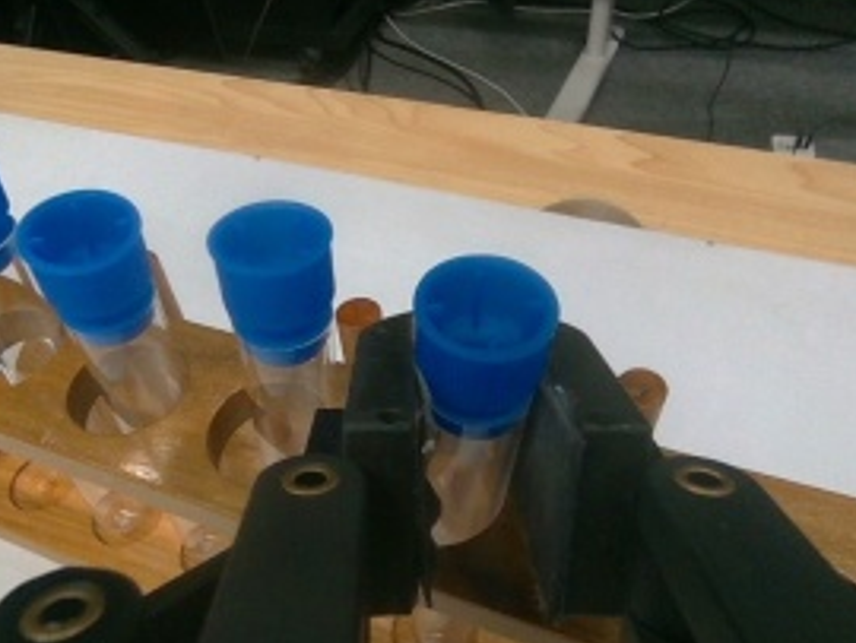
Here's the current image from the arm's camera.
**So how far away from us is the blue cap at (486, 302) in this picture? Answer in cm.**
That's 7.0 cm.

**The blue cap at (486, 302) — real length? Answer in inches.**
0.7 in, roughly.

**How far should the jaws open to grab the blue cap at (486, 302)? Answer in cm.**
Around 1.3 cm across.

